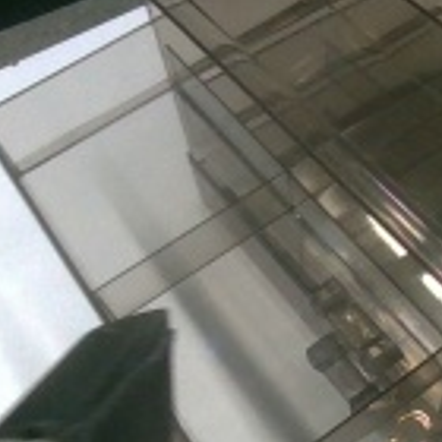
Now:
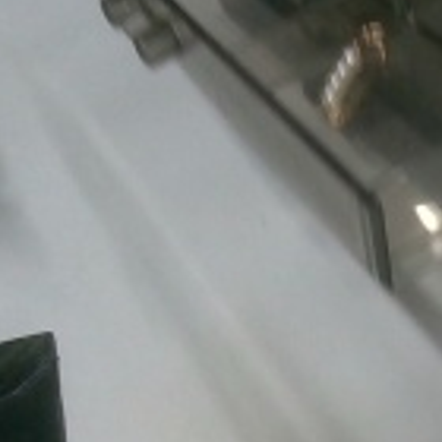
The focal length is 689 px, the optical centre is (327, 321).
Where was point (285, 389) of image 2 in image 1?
out of view
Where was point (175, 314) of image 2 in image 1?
out of view
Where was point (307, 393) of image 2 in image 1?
out of view
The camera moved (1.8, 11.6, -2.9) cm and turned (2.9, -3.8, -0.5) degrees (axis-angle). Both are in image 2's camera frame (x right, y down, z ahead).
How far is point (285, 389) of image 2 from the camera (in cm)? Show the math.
Match in image 1: out of view, so can't triangulate
Depth by eye ≈ 22.3 cm
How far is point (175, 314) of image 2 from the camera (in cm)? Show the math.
Match in image 1: out of view, so can't triangulate
Depth by eye ≈ 24.4 cm
